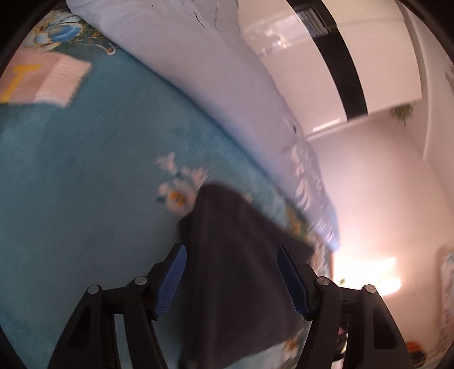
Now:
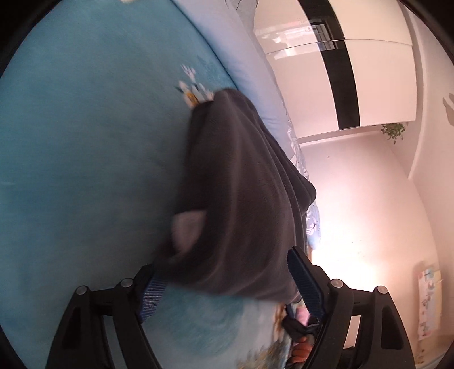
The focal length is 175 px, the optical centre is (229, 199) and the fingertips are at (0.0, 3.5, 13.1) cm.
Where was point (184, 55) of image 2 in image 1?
[155, 142]
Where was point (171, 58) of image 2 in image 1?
[140, 160]
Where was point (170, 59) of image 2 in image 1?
[139, 162]
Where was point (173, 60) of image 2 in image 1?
[143, 161]
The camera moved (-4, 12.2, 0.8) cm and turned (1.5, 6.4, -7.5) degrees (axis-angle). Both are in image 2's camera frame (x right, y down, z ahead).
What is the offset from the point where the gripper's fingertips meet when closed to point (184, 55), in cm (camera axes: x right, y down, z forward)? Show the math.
In image 1: (155, 142)
Lens distortion: too large to triangulate
Estimated depth ≈ 17.9 cm
Right of the camera ≈ -6.3 cm
Down from the camera ≈ -20.3 cm
From the fingertips = (right, down, depth) − fingertips = (-6.3, -20.3, 17.9) − (0.0, 3.5, 13.1) = (-6.3, -23.8, 4.8) cm
Between the fingers? no
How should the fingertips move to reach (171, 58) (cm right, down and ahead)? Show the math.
In image 1: (140, 160)
Lens distortion: too large to triangulate
Estimated depth ≈ 15.5 cm
Right of the camera ≈ -7.1 cm
Down from the camera ≈ -17.5 cm
From the fingertips = (right, down, depth) − fingertips = (-7.1, -17.5, 15.5) − (0.0, 3.5, 13.1) = (-7.1, -21.0, 2.4) cm
Between the fingers? no
